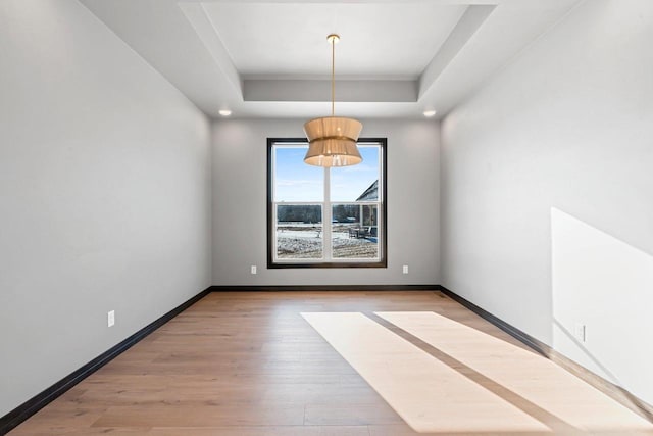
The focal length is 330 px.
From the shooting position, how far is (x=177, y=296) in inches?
155

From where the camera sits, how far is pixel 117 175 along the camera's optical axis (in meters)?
2.80

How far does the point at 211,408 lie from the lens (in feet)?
6.54

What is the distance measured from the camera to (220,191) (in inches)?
202

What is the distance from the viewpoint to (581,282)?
2420 millimetres

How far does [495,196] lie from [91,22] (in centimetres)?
391

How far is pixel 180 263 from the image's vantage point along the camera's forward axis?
4016 mm

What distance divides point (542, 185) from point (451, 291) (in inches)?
92.2

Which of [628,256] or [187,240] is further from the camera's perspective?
[187,240]

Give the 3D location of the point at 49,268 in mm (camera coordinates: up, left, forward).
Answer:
(-314, 1740, 2094)

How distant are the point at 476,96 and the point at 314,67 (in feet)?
6.44

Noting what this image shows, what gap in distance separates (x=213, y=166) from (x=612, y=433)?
16.6ft

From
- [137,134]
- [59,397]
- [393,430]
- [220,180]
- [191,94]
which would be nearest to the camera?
[393,430]

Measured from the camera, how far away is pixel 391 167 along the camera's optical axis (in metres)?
5.18

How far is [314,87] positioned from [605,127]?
3.10m

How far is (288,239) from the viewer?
533 cm

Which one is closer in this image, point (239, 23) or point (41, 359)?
point (41, 359)

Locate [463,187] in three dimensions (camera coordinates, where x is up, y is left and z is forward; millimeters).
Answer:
(399, -1790, 4348)

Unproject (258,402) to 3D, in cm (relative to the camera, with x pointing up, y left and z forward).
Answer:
(-114, 42, 206)

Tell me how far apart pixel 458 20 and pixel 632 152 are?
1.90m

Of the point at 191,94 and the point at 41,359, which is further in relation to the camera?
the point at 191,94

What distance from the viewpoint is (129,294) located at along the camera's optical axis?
9.65 feet

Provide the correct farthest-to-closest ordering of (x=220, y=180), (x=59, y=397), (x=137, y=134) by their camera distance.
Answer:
(x=220, y=180) → (x=137, y=134) → (x=59, y=397)
